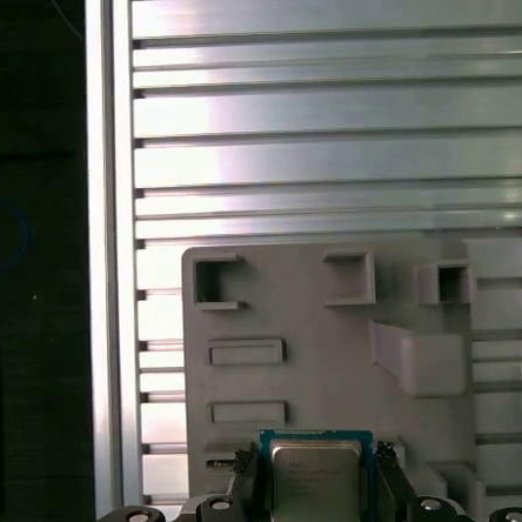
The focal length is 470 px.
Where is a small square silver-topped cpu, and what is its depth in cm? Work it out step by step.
Position in the image: (316, 504)
Edge pixels: (273, 489), (360, 489)
Size in the image = 360 - 273 = 87 px
Real size ~ 2.8 cm
Depth = focal length * real size / size in the image = 470 * 2.8 / 87 = 15.1 cm
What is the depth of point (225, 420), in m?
0.344
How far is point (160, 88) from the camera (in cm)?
36.7
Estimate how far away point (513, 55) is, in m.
0.362
